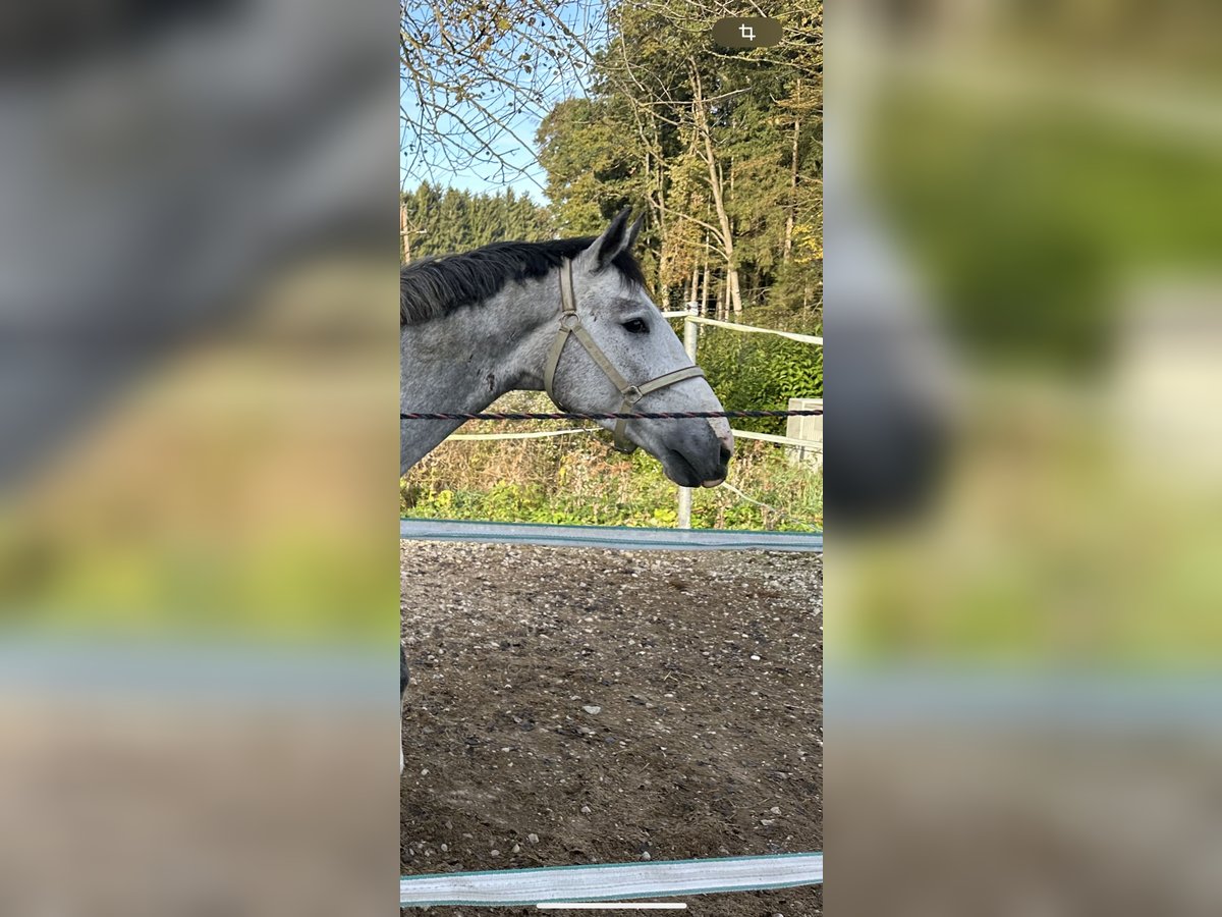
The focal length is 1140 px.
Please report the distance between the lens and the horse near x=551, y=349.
approx. 2.98 meters
